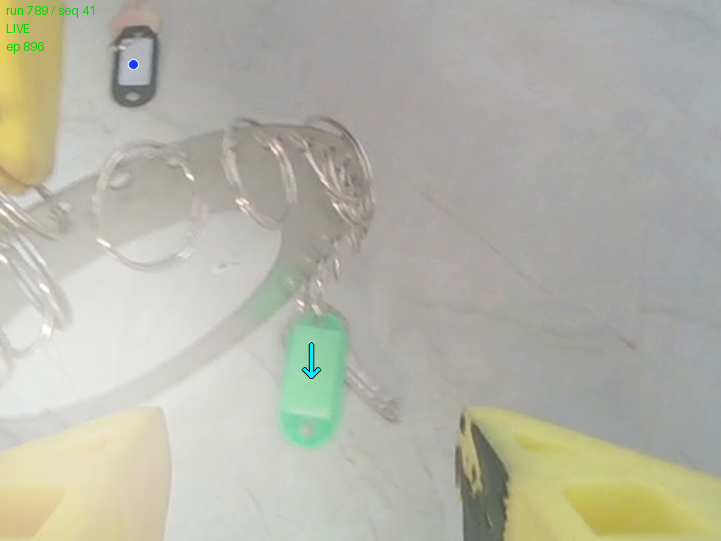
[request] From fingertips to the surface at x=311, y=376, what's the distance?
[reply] The fingertips are 13.2 centimeters from the surface at x=311, y=376.
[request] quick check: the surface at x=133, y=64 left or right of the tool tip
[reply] I'd say left.
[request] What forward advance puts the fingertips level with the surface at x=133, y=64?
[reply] 25.1 centimeters.
